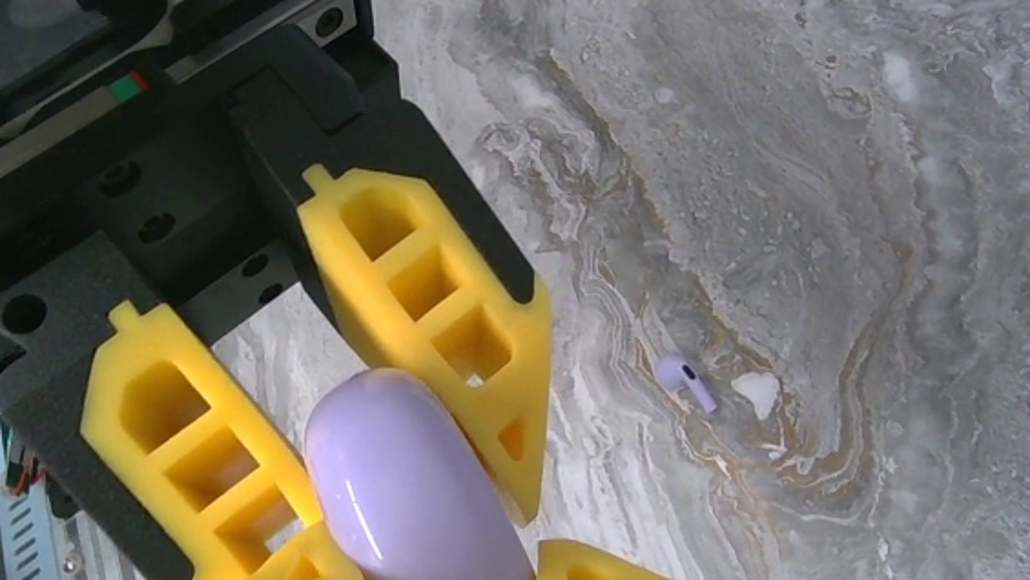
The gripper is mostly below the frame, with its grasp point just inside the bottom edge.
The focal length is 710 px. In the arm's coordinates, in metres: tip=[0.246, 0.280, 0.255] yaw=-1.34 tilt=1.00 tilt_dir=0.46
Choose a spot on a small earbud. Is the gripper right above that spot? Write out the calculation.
Small earbud: at (671, 371)
Going straight down, the gripper lands at: (457, 576)
Gap right in the picture: about 0.024 m
Gap up in the picture: about 0.119 m
Picture right, in the arm's axes = (cos(yaw), sin(yaw)) = (cos(-1.34), sin(-1.34)) = (0.229, -0.973)
Picture up, in the arm's axes = (-sin(yaw), cos(yaw)) = (0.973, 0.229)
Move = gap right * picture right + gap up * picture up = 0.024 * (0.229, -0.973) + 0.119 * (0.973, 0.229) = (0.121, 0.004) m
Goal = tip + move = (0.246, 0.280) + (0.121, 0.004) = (0.367, 0.284) m
Distance to move = sqrt(0.121^2 + 0.004^2) = 0.121 m
Lined up (within 0.02 m)? 0.121 >= 0.02, so no
